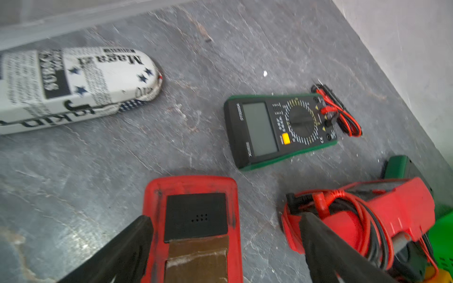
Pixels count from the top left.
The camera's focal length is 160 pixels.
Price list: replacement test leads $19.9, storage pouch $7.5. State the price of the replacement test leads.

$19.9

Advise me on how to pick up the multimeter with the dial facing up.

Grip it by the sides of its body, keeping clear of the dial and the leads at its end.

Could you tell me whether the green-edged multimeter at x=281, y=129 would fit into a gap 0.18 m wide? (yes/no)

Yes

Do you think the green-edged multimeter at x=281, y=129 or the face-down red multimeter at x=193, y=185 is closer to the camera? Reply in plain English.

The closer one is the face-down red multimeter.

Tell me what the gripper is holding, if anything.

Nothing, it looks empty.

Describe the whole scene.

A scuffed grey surface holds a pouch with a newspaper-style print, a black multimeter with green edges, and a red-framed device with a black and brown back. On the right is another red device with red and black leads wrapped around it, near some green items. Two dark gripper fingers reach in from the bottom.

